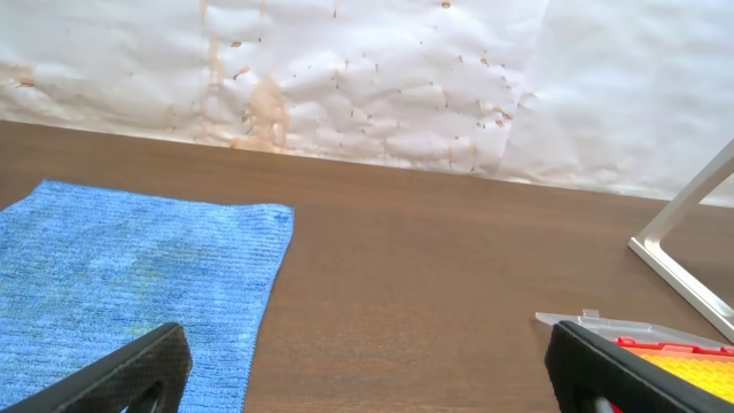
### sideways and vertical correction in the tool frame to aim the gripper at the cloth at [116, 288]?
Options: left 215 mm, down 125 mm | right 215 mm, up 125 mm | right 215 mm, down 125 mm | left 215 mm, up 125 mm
left 215 mm, down 125 mm

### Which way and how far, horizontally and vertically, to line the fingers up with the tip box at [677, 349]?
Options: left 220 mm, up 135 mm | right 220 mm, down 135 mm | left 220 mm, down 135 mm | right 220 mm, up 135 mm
right 220 mm, down 135 mm

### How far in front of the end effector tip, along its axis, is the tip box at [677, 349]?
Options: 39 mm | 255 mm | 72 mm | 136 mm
136 mm

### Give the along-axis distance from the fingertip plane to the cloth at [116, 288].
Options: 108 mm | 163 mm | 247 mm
163 mm

